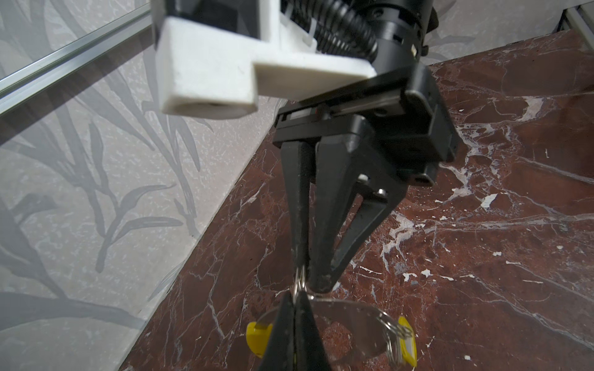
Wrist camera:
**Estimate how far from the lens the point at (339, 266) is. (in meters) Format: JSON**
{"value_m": 0.122}

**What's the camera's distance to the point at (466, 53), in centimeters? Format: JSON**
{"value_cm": 51.6}

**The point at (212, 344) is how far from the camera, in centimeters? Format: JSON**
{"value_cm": 34.6}

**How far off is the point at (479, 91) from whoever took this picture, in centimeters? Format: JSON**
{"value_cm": 41.7}

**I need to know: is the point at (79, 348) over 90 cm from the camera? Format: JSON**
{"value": false}

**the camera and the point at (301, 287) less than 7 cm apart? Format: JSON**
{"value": false}

